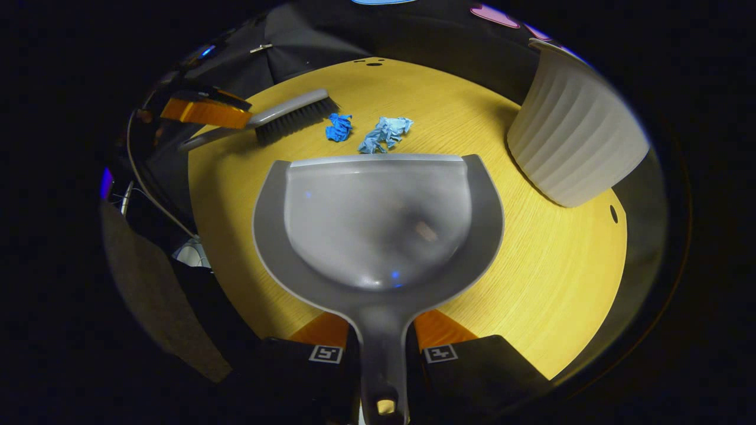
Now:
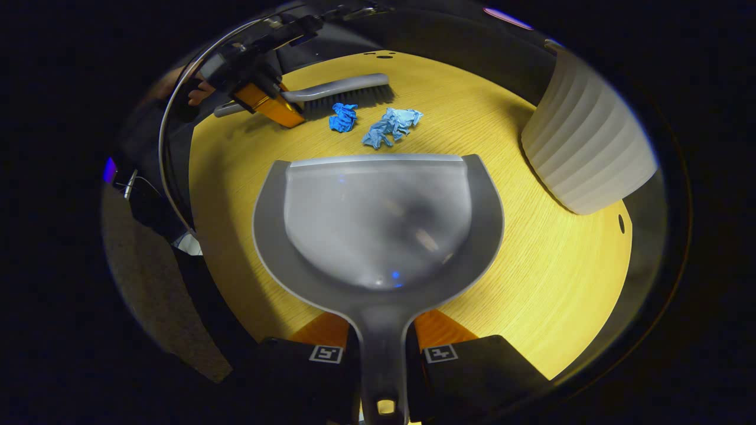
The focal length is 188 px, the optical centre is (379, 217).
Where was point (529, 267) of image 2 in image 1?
[521, 257]
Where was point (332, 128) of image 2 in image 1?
[328, 138]
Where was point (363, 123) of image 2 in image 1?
[358, 132]
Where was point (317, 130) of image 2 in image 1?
[314, 140]
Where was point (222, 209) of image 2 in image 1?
[227, 217]
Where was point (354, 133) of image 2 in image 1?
[350, 142]
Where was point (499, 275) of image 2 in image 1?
[493, 267]
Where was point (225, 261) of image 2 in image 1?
[232, 267]
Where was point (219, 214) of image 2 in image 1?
[223, 222]
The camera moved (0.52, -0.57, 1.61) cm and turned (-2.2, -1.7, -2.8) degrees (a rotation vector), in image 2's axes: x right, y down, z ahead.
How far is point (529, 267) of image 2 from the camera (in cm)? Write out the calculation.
Match in image 1: (521, 257)
Lens distortion: too large to triangulate
Depth by eye ~ 14.5 cm
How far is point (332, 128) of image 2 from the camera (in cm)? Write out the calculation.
Match in image 1: (328, 138)
Lens distortion: too large to triangulate
Depth by eye ~ 23.2 cm
